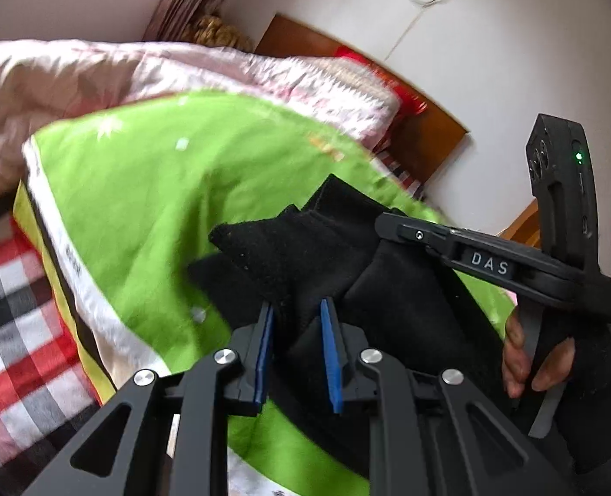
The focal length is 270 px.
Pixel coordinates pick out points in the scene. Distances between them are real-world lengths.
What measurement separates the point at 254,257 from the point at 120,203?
12.2cm

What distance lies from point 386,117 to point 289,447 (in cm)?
120.7

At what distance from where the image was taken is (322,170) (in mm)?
285

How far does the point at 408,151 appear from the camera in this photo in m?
1.423

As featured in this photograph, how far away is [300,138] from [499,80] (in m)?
1.562

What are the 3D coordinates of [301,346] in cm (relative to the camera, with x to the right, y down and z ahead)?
(-0.2, 4.5, 11.6)

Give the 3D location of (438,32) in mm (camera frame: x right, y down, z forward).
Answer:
(789, -1254, 1049)

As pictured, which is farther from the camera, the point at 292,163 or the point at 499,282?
the point at 292,163

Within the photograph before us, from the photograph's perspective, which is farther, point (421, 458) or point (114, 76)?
point (114, 76)

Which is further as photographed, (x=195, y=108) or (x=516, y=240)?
(x=516, y=240)

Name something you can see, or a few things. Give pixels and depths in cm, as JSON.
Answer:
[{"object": "green blanket", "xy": [135, 198], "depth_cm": 17.0}, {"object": "wooden headboard", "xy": [426, 141], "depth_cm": 135.3}]

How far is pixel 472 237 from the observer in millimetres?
123

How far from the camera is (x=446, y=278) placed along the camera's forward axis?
193mm

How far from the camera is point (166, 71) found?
0.418 meters

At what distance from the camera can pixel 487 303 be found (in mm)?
370

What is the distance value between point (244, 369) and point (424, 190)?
1657 mm

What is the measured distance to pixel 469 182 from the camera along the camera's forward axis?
1.361 metres

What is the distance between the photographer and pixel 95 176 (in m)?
0.170
